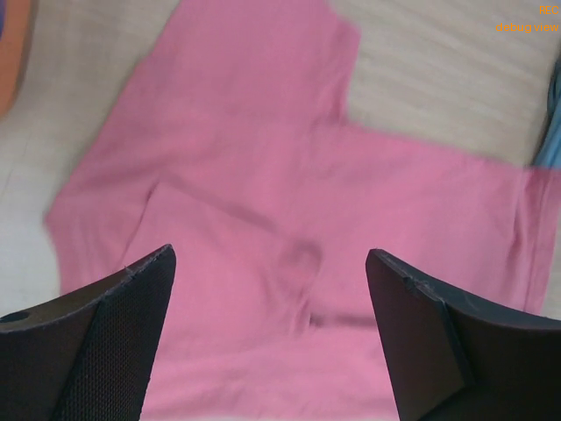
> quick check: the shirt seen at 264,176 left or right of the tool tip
Left
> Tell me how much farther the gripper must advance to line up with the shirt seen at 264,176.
Approximately 6.9 in
